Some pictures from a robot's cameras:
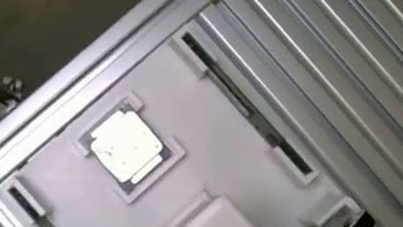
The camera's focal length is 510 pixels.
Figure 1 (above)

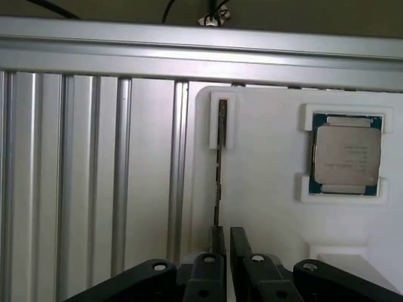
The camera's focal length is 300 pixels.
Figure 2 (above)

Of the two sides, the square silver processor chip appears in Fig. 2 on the right.
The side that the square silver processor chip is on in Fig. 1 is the left.
